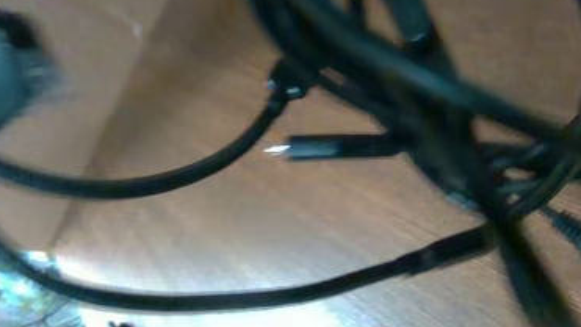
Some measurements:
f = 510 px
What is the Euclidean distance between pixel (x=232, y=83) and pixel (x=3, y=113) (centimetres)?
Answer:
49.8 centimetres
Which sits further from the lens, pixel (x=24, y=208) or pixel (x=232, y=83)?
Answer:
pixel (x=24, y=208)
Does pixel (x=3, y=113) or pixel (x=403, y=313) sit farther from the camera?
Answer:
pixel (x=403, y=313)
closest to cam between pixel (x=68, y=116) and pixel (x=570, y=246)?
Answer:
pixel (x=570, y=246)
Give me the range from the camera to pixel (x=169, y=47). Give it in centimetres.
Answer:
77.6 centimetres
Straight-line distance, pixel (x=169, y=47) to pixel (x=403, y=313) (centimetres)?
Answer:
58.2 centimetres
